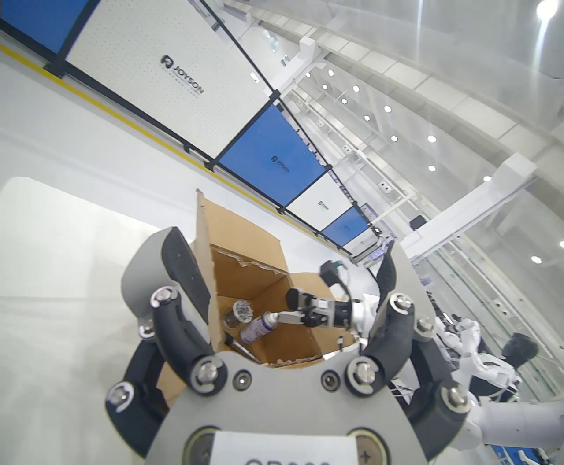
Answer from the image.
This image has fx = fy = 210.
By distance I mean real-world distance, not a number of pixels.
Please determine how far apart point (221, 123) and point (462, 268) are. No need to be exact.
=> 915 centimetres
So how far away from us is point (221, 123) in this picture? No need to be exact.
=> 216 centimetres
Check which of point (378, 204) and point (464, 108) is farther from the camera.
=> Point (378, 204)
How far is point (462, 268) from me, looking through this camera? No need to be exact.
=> 743 centimetres
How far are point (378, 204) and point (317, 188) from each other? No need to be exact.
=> 549 centimetres
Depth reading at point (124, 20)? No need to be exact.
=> 133 centimetres
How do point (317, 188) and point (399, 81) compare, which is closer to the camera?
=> Point (317, 188)
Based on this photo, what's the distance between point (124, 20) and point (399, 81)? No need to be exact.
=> 856 centimetres
